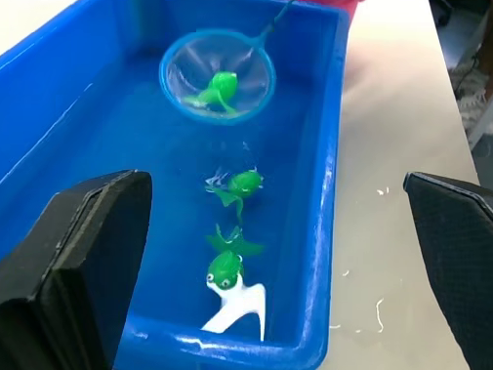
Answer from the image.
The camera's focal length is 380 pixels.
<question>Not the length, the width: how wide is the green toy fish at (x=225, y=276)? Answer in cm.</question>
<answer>1.9 cm.</answer>
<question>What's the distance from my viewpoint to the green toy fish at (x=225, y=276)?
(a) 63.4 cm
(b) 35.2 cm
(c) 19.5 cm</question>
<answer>c</answer>
